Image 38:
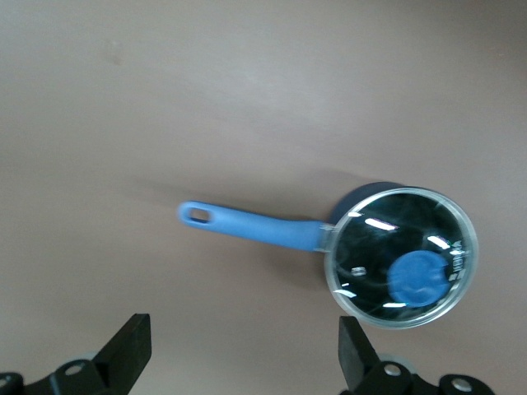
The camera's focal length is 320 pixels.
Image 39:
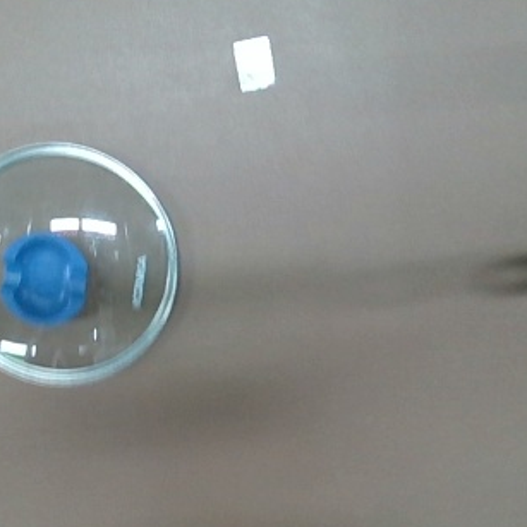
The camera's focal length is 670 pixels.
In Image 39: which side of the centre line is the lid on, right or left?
left
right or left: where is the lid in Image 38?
right
